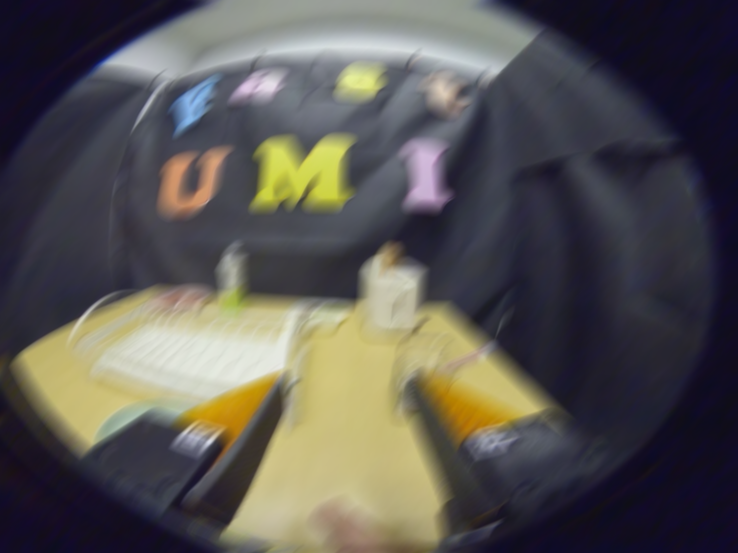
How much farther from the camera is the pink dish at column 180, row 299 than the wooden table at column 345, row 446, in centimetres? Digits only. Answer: 40.6
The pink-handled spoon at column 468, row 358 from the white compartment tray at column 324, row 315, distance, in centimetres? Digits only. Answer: 45.9
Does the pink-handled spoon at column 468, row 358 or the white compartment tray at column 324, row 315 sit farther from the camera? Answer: white compartment tray
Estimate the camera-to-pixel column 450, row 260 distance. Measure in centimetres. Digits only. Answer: 90.3
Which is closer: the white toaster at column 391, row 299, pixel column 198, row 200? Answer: white toaster at column 391, row 299
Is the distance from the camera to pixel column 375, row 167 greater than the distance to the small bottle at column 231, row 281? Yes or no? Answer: yes
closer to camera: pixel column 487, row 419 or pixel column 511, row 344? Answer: pixel column 487, row 419
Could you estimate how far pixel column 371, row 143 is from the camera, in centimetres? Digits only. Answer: 80.2
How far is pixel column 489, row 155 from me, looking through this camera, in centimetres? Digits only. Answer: 83.1
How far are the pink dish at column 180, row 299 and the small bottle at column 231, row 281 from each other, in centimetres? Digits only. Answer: 26.2
